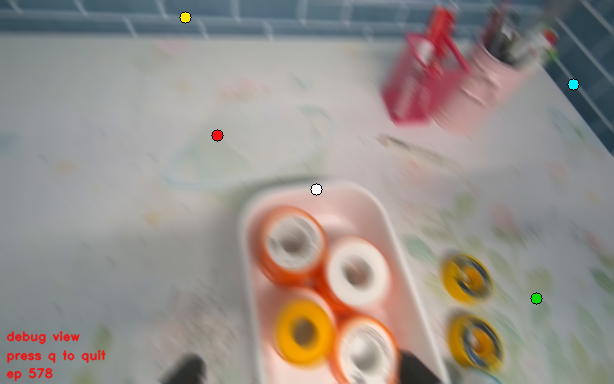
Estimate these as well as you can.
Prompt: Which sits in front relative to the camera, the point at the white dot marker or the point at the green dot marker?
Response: The point at the white dot marker.

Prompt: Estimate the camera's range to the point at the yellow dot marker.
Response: 472 millimetres.

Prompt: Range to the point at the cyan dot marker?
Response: 593 millimetres.

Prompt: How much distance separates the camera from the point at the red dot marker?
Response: 374 millimetres.

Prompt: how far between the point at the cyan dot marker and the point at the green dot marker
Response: 514 millimetres.

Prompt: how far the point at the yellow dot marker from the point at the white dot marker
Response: 416 millimetres.

